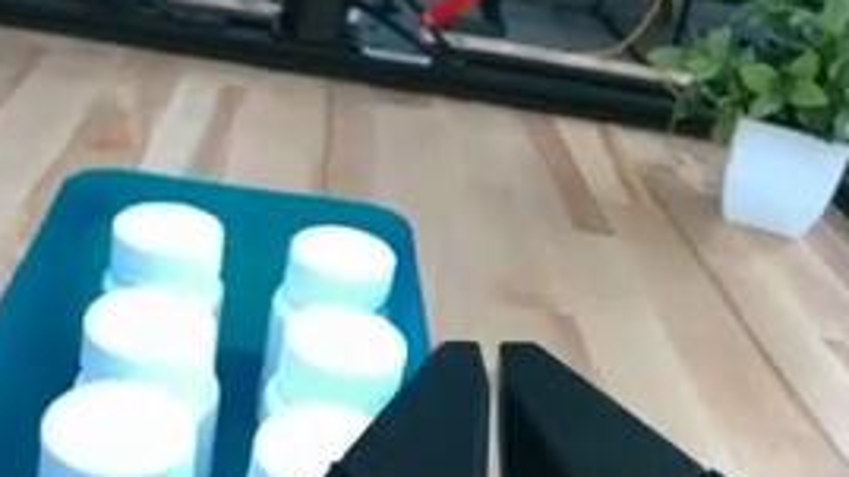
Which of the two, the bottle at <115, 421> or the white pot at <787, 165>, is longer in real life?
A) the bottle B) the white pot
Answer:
B)
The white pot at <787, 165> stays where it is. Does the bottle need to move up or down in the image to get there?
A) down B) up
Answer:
B)
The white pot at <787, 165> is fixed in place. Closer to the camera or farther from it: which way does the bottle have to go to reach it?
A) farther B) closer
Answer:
A)
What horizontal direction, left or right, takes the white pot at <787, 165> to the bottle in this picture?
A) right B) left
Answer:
B)
